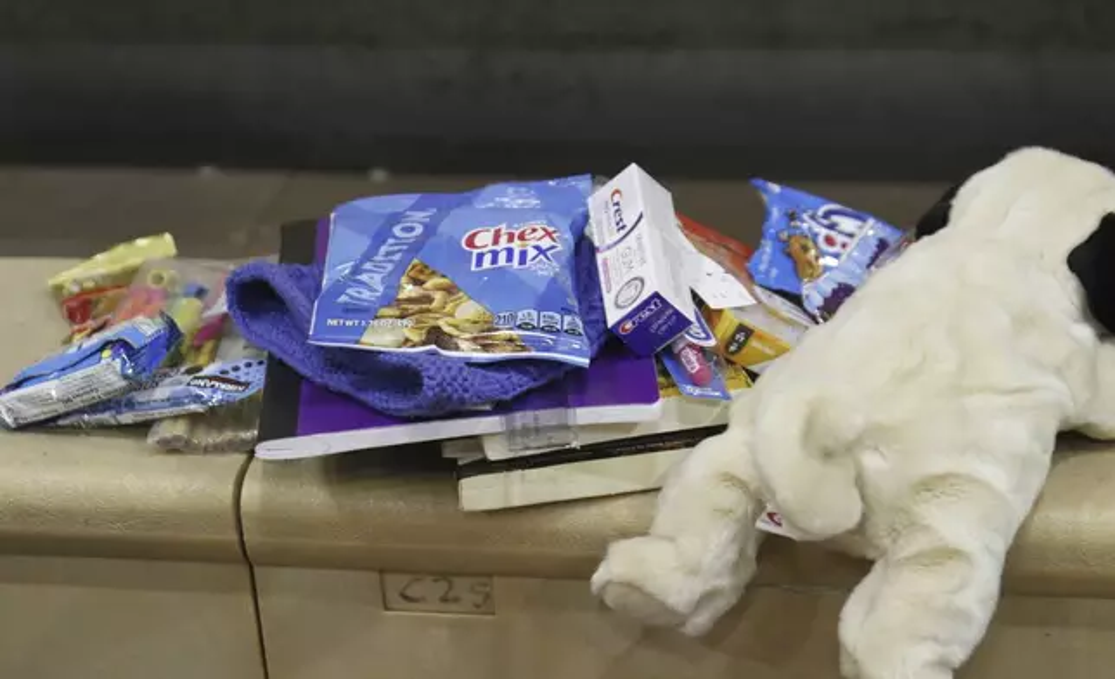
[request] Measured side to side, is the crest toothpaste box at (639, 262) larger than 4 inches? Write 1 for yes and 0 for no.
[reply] 0
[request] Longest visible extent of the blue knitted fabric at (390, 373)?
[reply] 7.9 inches
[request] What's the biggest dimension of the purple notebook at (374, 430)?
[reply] 8.5 inches
